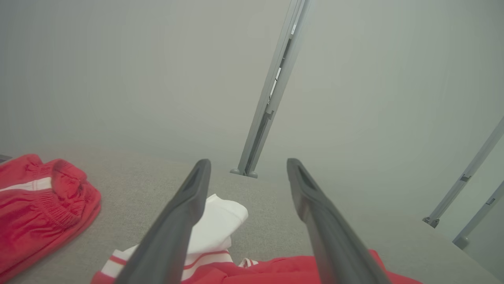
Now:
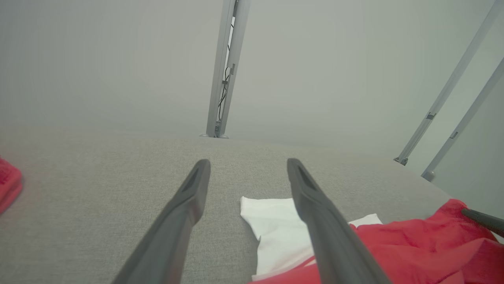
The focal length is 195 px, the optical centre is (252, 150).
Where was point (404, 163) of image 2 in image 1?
[434, 224]
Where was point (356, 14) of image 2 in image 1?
[390, 77]
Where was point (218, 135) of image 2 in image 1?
[247, 172]
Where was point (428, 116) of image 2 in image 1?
[462, 178]
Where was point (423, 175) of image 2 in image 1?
[454, 241]
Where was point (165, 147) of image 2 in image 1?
[210, 185]
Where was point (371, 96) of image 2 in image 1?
[401, 152]
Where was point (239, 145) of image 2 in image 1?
[273, 190]
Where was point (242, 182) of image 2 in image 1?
[278, 231]
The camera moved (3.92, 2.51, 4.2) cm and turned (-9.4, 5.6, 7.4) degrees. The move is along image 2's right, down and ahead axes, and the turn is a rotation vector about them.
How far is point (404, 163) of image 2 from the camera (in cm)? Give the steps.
Match in image 1: (434, 224)
Lens distortion: too large to triangulate
Depth by eye ≈ 107.5 cm
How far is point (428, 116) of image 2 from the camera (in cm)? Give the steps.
Match in image 1: (462, 178)
Lens distortion: too large to triangulate
Depth by eye ≈ 94.2 cm
